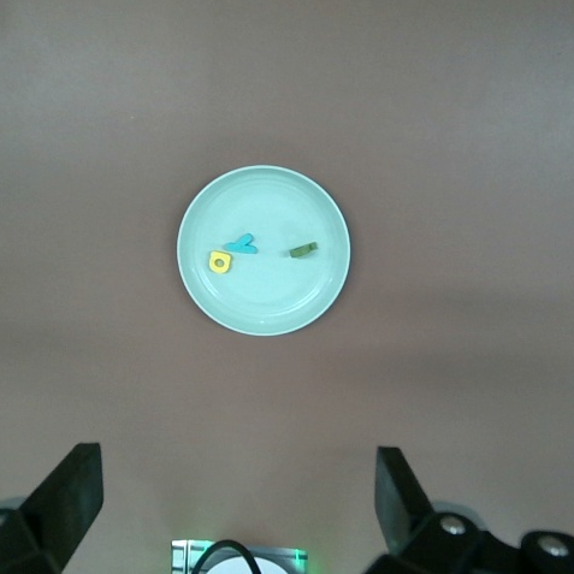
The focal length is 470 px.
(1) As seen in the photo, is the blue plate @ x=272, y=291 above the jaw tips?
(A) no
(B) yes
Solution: (B) yes
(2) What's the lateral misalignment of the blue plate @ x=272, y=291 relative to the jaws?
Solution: 1.3cm right
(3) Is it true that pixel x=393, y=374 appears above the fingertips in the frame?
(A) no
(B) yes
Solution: (B) yes
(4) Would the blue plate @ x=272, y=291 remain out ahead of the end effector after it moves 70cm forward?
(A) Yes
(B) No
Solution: (B) No
